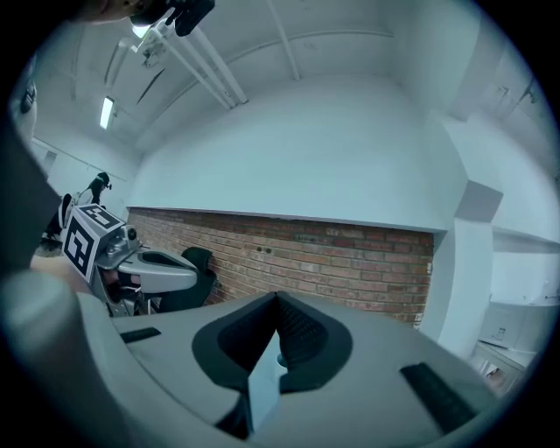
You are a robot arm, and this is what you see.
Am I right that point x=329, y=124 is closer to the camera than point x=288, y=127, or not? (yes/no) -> Yes
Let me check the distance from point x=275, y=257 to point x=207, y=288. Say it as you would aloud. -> Fifty-two centimetres
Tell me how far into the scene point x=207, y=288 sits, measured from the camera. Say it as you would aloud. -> Seventy-nine centimetres
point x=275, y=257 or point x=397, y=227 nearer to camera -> Point x=397, y=227
